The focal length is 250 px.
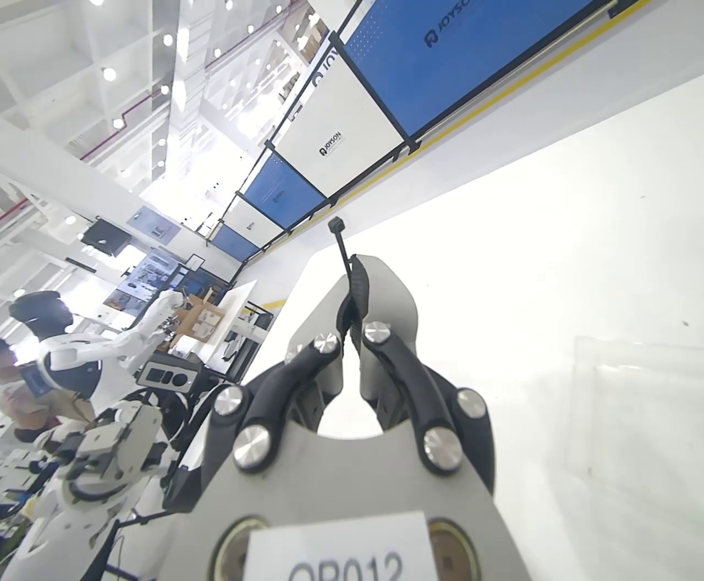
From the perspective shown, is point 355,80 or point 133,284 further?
point 133,284

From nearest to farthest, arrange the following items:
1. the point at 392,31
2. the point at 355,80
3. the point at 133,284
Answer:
the point at 392,31
the point at 355,80
the point at 133,284

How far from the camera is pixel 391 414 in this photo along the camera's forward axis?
8.1 centimetres

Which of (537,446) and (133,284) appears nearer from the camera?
(537,446)

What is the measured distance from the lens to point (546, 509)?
0.177 metres

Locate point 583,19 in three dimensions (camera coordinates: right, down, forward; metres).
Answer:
(1.136, -1.343, 1.292)

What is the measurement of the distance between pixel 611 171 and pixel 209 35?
18.066 ft

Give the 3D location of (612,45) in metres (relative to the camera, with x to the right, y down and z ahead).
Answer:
(1.194, -1.117, 1.196)

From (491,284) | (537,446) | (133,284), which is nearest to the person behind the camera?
(537,446)

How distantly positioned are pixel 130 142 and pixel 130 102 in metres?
0.556

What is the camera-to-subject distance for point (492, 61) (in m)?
1.516

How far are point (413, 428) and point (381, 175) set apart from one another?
2523mm

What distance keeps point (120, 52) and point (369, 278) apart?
16.859 feet

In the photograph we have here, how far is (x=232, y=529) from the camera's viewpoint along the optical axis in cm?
4.9

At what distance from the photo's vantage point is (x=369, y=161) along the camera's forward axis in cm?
236.6

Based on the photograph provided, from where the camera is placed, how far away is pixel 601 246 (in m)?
0.249

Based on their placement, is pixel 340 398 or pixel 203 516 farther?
pixel 340 398

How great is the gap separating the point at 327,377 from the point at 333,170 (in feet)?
8.946

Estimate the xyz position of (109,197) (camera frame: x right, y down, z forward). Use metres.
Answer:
(-3.140, -0.912, 2.962)

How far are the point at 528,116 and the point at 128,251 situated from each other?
4456 millimetres

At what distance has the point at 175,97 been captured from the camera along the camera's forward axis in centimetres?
394.9

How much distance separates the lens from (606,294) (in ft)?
0.735

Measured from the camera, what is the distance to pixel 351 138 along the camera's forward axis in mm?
2224
